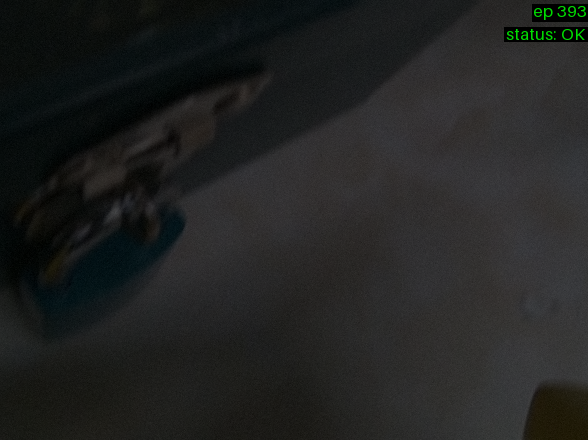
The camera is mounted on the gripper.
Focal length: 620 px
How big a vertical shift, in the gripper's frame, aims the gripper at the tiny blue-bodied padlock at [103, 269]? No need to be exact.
Up by 2cm
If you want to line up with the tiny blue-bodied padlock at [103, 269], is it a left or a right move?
Left
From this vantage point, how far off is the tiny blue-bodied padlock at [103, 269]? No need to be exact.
9cm
